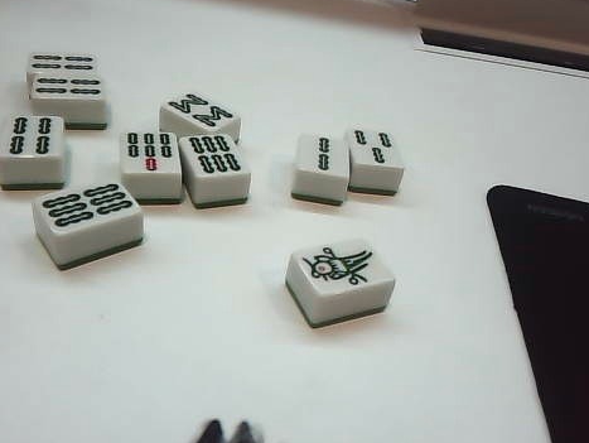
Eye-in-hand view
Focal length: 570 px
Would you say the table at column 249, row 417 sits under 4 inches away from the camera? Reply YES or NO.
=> NO
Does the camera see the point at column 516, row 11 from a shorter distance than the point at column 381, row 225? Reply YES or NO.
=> NO
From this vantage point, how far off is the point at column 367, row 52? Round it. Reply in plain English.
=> The distance from the camera to the point at column 367, row 52 comes out to 22 inches.
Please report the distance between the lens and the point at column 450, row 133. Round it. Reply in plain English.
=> In camera coordinates, the point at column 450, row 133 has a depth of 18 inches.
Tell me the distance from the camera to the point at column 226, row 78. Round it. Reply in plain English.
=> The estimated depth of the point at column 226, row 78 from the camera is 18 inches.
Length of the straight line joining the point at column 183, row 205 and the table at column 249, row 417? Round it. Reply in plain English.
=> The straight-line distance between the point at column 183, row 205 and the table at column 249, row 417 is 5 inches.
